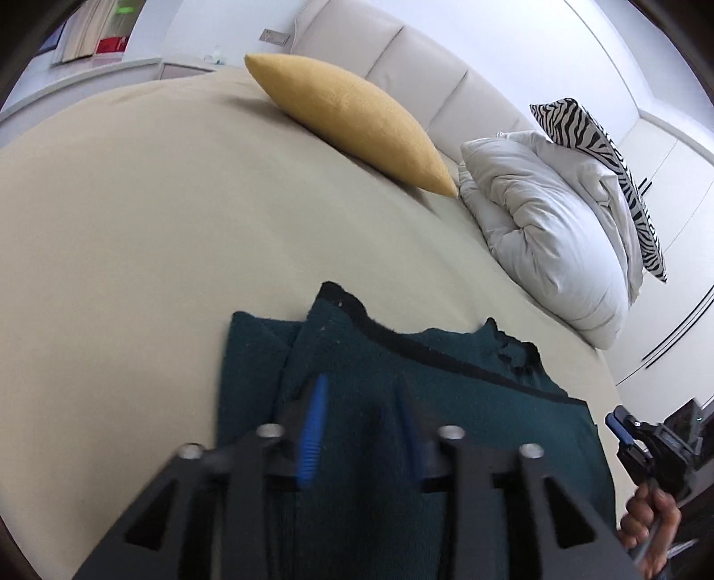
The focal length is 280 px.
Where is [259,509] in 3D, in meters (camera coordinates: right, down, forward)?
(-0.022, 0.046, 0.047)

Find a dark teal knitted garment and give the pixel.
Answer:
[364, 375]

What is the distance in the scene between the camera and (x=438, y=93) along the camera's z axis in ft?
3.419

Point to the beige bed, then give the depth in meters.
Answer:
[156, 223], 0.121 meters

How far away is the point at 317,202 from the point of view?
0.228 m

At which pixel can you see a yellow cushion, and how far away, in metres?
[353,121], 0.331 metres

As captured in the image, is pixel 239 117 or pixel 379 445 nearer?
pixel 379 445

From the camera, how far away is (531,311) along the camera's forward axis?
0.387 m

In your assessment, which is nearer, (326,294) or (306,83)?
(326,294)

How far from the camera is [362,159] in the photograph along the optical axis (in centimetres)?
39.2

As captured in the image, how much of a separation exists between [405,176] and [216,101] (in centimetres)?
33.5

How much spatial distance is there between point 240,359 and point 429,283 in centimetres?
18.4

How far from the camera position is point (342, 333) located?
0.142 metres

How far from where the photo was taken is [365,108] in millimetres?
326

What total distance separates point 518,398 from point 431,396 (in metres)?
0.110

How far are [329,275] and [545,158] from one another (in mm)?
632

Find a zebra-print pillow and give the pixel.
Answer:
[604, 157]

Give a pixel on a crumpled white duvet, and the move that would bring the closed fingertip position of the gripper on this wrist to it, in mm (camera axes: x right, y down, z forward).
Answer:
[549,232], offset (330, -164, 239)

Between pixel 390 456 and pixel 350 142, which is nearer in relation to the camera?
pixel 390 456

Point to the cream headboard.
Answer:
(402,49)

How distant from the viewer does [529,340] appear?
31.2cm

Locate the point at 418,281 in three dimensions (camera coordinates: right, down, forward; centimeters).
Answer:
(5.4, -2.3, 23.5)

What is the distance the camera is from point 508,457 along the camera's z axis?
6.6cm
